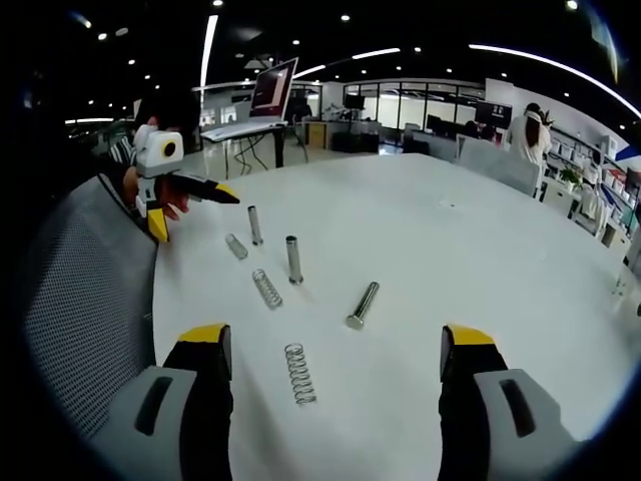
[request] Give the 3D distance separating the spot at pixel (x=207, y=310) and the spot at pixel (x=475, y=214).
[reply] 550 mm
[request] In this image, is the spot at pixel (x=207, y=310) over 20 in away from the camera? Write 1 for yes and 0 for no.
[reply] 0
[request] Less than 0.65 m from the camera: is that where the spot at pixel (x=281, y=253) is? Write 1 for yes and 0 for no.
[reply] 1
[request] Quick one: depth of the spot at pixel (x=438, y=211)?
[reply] 420 mm
